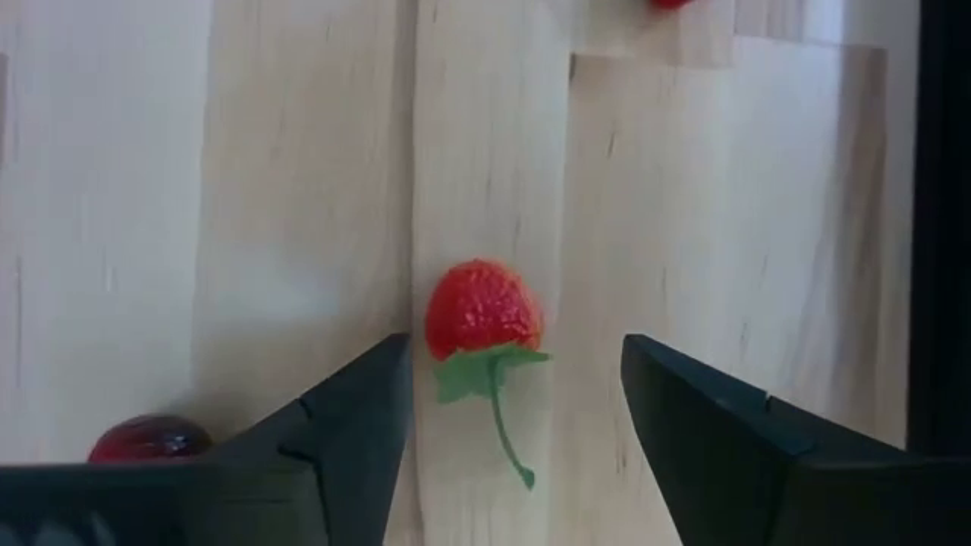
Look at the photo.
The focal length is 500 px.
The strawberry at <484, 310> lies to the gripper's left.
